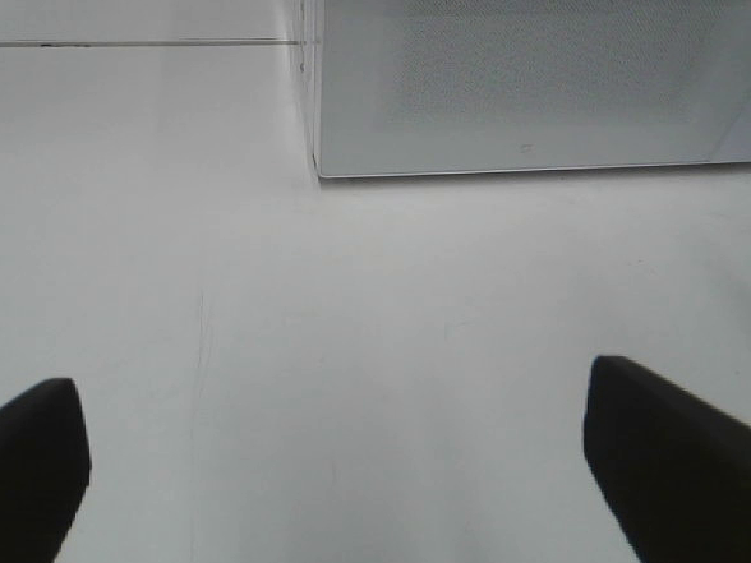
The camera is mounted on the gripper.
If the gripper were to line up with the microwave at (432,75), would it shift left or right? right
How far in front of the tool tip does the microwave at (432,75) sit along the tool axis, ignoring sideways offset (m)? 0.379 m
